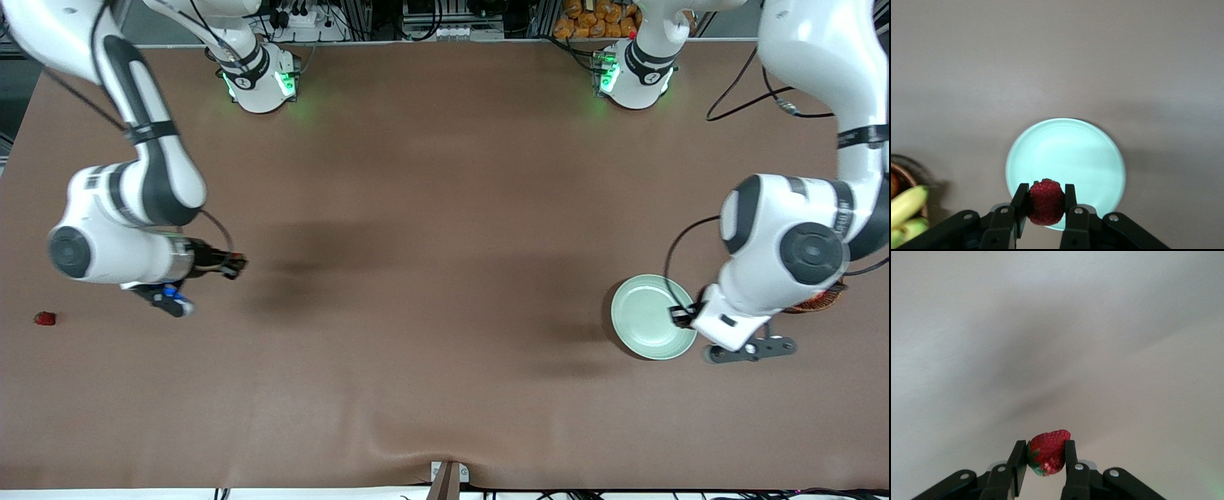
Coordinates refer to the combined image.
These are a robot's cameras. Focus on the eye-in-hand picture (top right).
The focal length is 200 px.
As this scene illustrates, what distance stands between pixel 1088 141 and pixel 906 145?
0.36m

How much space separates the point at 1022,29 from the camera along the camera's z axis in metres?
0.35

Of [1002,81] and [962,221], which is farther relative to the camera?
[1002,81]

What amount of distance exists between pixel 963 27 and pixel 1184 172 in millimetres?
463

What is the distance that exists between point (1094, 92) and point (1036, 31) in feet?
0.48

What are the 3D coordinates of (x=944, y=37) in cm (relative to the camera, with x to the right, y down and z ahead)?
(-20.9, -16.3, 36.3)

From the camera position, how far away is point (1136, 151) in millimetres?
348

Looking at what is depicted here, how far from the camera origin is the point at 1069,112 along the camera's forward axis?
1.157ft

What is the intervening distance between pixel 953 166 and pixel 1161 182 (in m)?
0.39

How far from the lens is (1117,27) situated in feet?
1.08

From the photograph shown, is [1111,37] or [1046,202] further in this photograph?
[1111,37]

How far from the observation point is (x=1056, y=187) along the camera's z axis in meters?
0.14

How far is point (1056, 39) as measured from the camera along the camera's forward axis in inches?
13.44

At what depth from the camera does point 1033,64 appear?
13.80 inches

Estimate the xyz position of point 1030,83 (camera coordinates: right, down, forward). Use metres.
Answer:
(-0.050, -0.077, 0.355)

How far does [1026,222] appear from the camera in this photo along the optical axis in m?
0.39

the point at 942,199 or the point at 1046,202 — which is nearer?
the point at 1046,202

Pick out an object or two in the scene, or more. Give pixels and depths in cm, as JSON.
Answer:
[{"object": "red strawberry", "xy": [1046, 201], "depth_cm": 13.8}, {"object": "pale mint plate", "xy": [1068, 156], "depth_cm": 35.7}, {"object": "basket", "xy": [907, 177], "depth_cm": 36.6}, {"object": "brown table", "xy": [1057, 62], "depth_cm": 34.6}]
